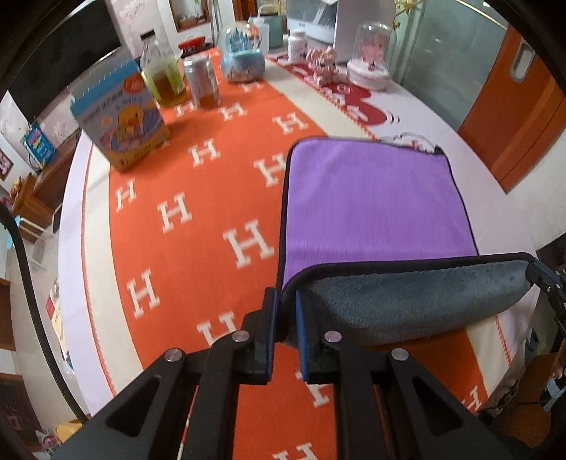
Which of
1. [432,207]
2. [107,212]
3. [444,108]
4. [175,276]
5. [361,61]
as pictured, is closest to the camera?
[175,276]

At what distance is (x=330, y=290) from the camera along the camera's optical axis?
125 millimetres

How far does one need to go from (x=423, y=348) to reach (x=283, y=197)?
0.254 m

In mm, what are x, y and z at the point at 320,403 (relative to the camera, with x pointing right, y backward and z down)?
(40, -178, 170)

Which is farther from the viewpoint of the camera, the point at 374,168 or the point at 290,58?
the point at 290,58

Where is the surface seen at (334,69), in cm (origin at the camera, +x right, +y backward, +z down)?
(11.6, -36.0, -37.6)

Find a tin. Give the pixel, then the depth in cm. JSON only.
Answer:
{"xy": [203, 82], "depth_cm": 30.2}

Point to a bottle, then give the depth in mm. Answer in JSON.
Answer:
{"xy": [163, 74], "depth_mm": 298}

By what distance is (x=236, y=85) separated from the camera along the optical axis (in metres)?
0.393

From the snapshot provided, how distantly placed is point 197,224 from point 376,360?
0.817ft

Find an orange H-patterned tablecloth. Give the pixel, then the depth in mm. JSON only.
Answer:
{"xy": [198, 219], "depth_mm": 263}

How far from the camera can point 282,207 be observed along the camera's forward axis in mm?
260

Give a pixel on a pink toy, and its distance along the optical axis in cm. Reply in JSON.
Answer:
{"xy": [322, 63], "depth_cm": 34.2}

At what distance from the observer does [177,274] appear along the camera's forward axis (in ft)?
0.776

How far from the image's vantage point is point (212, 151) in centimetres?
30.9

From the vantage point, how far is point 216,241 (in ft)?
0.822

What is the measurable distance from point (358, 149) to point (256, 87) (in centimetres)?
27.4

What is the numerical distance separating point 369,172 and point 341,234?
0.108m

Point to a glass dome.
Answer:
(371, 57)

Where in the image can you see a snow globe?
(242, 53)

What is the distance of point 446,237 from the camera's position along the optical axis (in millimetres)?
238

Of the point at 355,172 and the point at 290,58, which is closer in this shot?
the point at 355,172

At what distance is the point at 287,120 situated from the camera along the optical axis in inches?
13.06
